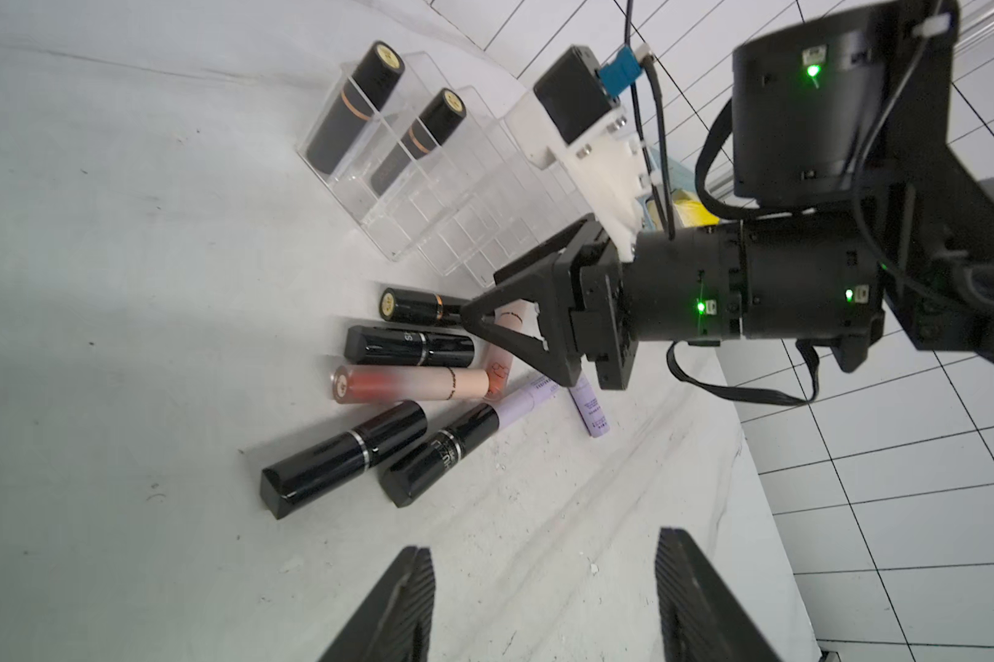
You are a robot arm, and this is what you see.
- Reading this image like a line of Arabic text, which would you reach first, the lavender tube at (593,413) or the marble at (146,275)? Return JSON.
- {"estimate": "the lavender tube"}
- To carry the lavender tube at (593,413) over to the marble at (146,275), should the arm head toward the right side of the frame? Return JSON.
- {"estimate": "no"}
